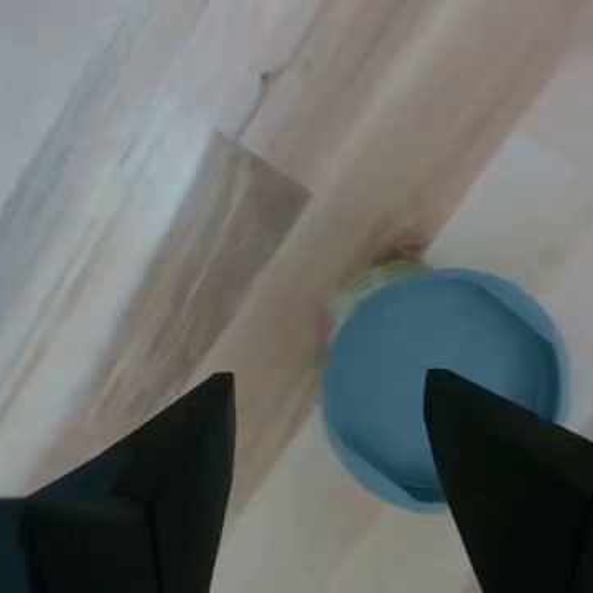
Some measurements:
<question>how far in front of the tool tip is the blue-topped can at (401, 359), along the approach</question>
<answer>3.1 cm or so.</answer>
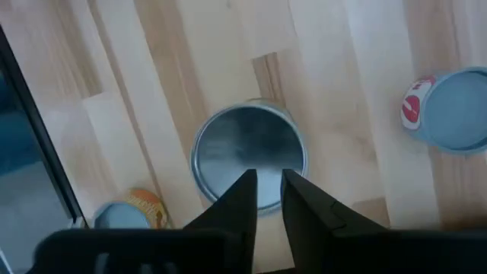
<question>how far in front of the tool tip is the red-labelled can, along the approach</question>
<answer>9.1 cm or so.</answer>
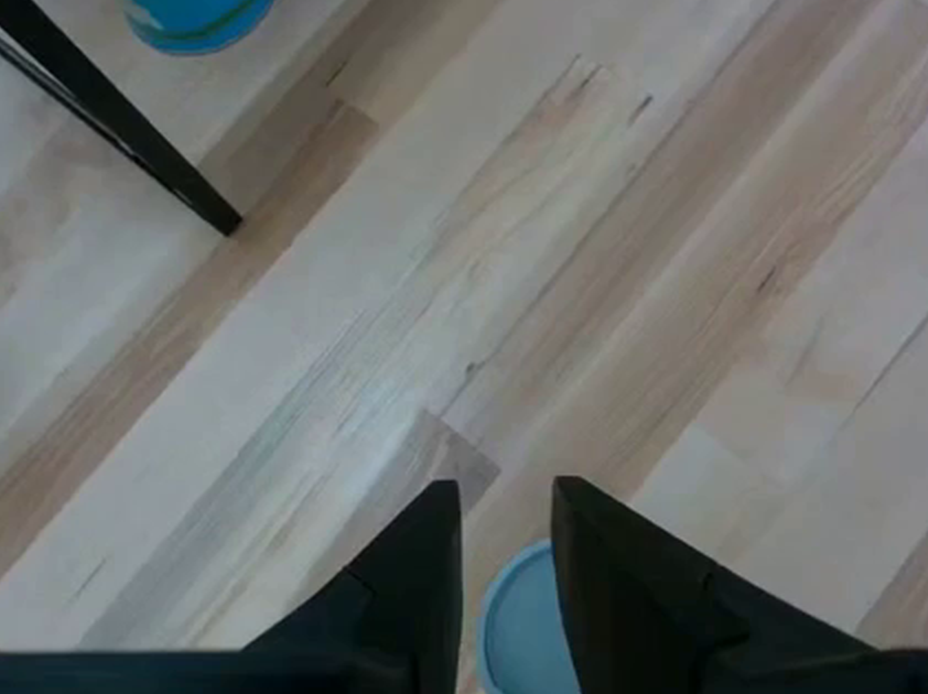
<question>how far in front of the tool tip is the can at (525, 642), along the approach</question>
<answer>7.9 cm or so.</answer>
